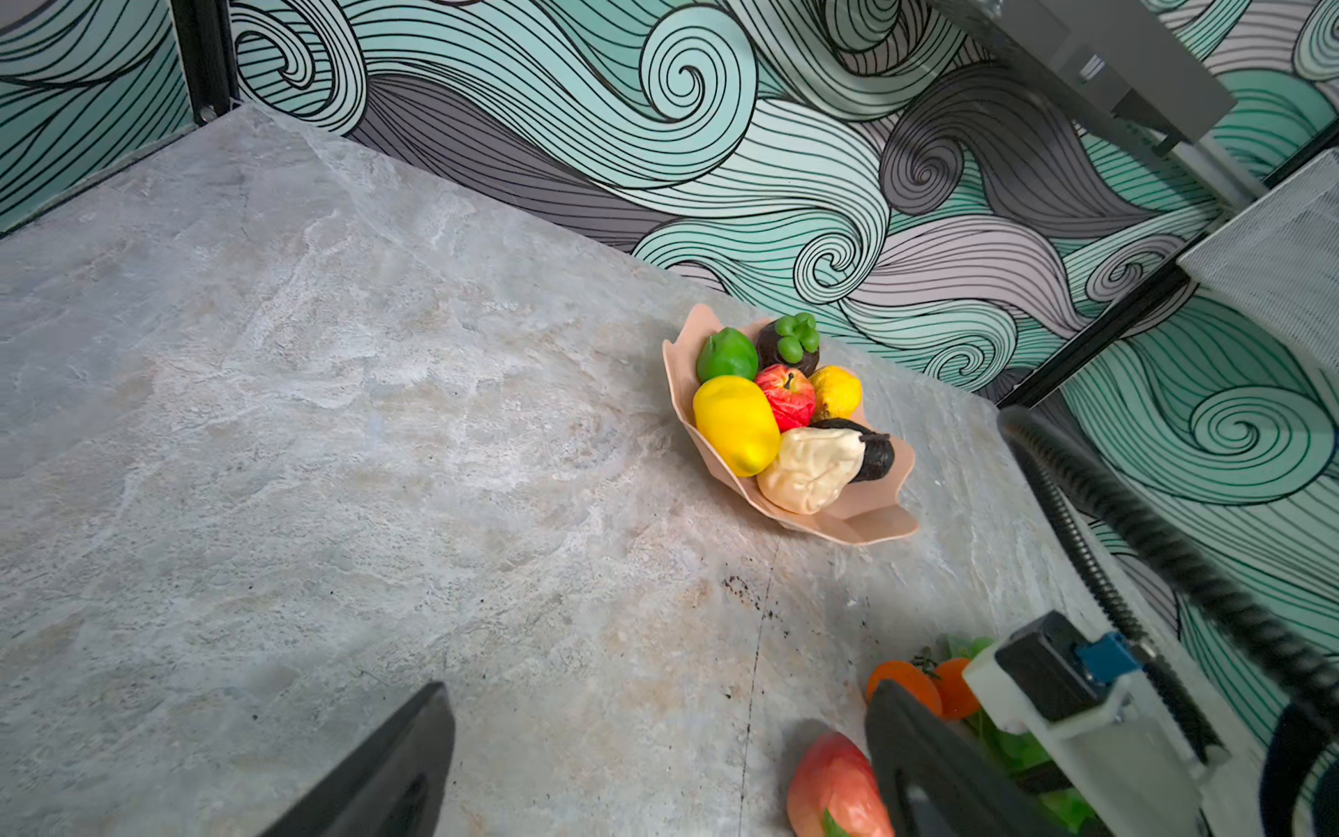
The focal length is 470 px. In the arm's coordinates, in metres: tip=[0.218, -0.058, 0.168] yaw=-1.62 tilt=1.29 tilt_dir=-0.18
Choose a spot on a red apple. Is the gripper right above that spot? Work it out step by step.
Red apple: at (788, 388)
Where the gripper would land: (494, 834)
Gap right in the image ≈ 0.174 m
Gap up in the image ≈ 0.291 m
Image right, in the arm's axes = (cos(yaw), sin(yaw)) = (cos(-1.62), sin(-1.62)) = (-0.049, -0.999)
Image up, in the arm's axes = (-sin(yaw), cos(yaw)) = (0.999, -0.049)
Move = gap right × image right + gap up × image up = 0.174 × (-0.049, -0.999) + 0.291 × (0.999, -0.049) = (0.282, -0.188) m
New position = tip + move = (0.218, -0.058) + (0.282, -0.188) = (0.500, -0.246) m
Distance to move = √(0.282² + (-0.188)²) = 0.339 m
Lined up (within 0.02 m)? 0.339 ≥ 0.02, so no
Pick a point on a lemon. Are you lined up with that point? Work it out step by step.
Lemon: at (732, 411)
Where the gripper would land: (494, 834)
Gap right in the image ≈ 0.105 m
Gap up in the image ≈ 0.224 m
Image right, in the arm's axes = (cos(yaw), sin(yaw)) = (cos(-1.62), sin(-1.62)) = (-0.049, -0.999)
Image up, in the arm's axes = (-sin(yaw), cos(yaw)) = (0.999, -0.049)
Move = gap right × image right + gap up × image up = 0.105 × (-0.049, -0.999) + 0.224 × (0.999, -0.049) = (0.219, -0.116) m
New position = tip + move = (0.218, -0.058) + (0.219, -0.116) = (0.437, -0.174) m
Distance to move = √(0.219² + (-0.116)²) = 0.248 m
Lined up (within 0.02 m)? 0.248 ≥ 0.02, so no
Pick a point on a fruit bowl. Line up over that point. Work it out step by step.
Fruit bowl: at (862, 518)
Where the gripper would land: (494, 834)
Gap right in the image ≈ 0.246 m
Gap up in the image ≈ 0.199 m
Image right, in the arm's axes = (cos(yaw), sin(yaw)) = (cos(-1.62), sin(-1.62)) = (-0.049, -0.999)
Image up, in the arm's axes = (-sin(yaw), cos(yaw)) = (0.999, -0.049)
Move = gap right × image right + gap up × image up = 0.246 × (-0.049, -0.999) + 0.199 × (0.999, -0.049) = (0.187, -0.256) m
New position = tip + move = (0.218, -0.058) + (0.187, -0.256) = (0.405, -0.314) m
Distance to move = √(0.187² + (-0.256)²) = 0.317 m
Lined up before moving (within 0.02 m)? 0.317 ≥ 0.02, so no
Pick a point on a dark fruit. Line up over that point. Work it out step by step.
Dark fruit: at (876, 466)
Where the gripper would land: (494, 834)
Gap right in the image ≈ 0.246 m
Gap up in the image ≈ 0.228 m
Image right, in the arm's axes = (cos(yaw), sin(yaw)) = (cos(-1.62), sin(-1.62)) = (-0.049, -0.999)
Image up, in the arm's axes = (-sin(yaw), cos(yaw)) = (0.999, -0.049)
Move = gap right × image right + gap up × image up = 0.246 × (-0.049, -0.999) + 0.228 × (0.999, -0.049) = (0.216, -0.257) m
New position = tip + move = (0.218, -0.058) + (0.216, -0.257) = (0.434, -0.315) m
Distance to move = √(0.216² + (-0.257)²) = 0.336 m
Lined up before moving (within 0.02 m)? 0.336 ≥ 0.02, so no
